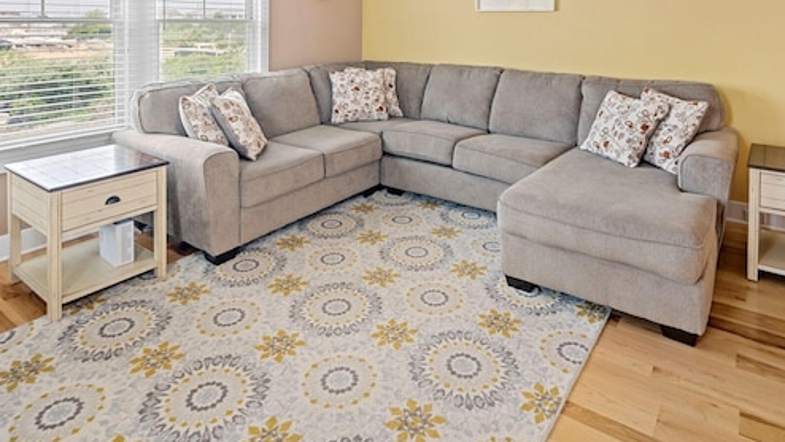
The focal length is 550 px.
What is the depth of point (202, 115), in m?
3.277
